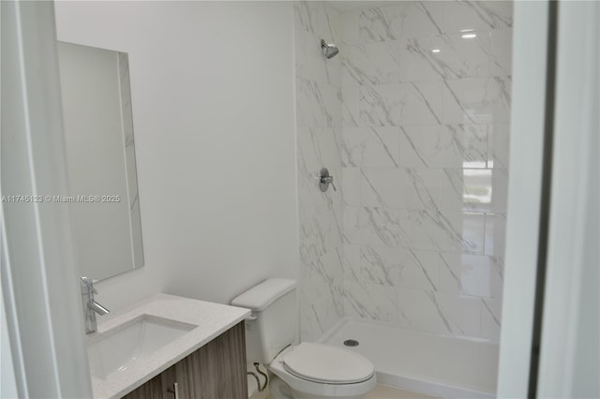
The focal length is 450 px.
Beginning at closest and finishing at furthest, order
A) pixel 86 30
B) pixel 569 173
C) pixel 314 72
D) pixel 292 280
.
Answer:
pixel 569 173 < pixel 86 30 < pixel 292 280 < pixel 314 72

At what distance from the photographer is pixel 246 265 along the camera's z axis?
8.29 ft

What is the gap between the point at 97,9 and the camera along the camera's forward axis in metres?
1.63

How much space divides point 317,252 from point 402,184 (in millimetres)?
855

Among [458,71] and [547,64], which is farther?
[458,71]

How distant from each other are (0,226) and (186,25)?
1603mm

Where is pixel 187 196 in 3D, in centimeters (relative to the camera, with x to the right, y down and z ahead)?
(-52, -2, 209)

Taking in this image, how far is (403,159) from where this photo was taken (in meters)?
3.47

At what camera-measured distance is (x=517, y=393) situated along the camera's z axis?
0.48 metres

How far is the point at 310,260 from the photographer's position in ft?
10.5

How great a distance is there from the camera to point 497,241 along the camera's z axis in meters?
3.21

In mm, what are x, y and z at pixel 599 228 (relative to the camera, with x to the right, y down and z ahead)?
(272, 26, 409)

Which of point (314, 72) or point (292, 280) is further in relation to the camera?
point (314, 72)

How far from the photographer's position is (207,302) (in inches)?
74.5

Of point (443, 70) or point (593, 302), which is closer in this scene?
point (593, 302)

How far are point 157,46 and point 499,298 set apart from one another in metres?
2.80

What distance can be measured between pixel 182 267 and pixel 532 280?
5.97ft

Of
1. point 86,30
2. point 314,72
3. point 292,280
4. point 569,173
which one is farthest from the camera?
point 314,72

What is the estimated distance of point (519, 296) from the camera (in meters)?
0.46

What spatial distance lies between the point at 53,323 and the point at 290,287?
1.87m

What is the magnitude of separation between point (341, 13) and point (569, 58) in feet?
11.2

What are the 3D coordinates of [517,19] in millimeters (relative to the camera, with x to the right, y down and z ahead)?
(208, -172, 429)

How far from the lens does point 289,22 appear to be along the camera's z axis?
2.82m
